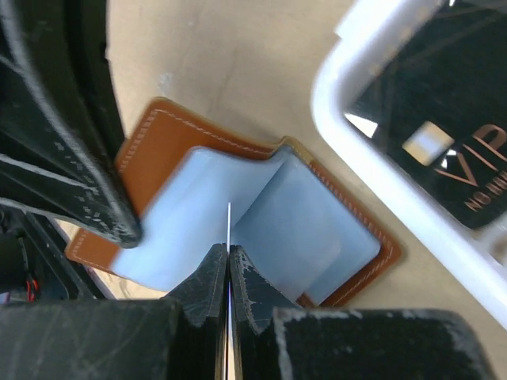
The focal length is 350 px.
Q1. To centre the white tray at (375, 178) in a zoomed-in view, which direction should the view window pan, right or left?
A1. Right.

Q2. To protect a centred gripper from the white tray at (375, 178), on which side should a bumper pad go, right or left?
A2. Right.

